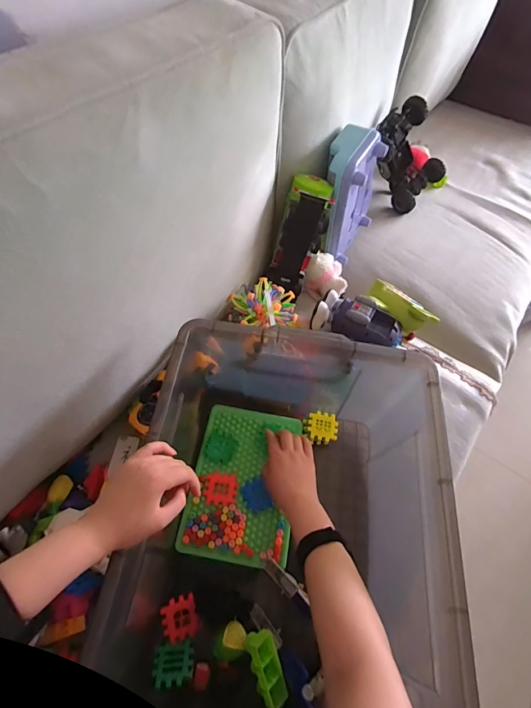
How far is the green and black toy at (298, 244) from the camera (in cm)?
79.1
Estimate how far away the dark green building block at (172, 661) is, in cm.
49.5
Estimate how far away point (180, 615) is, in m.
0.519
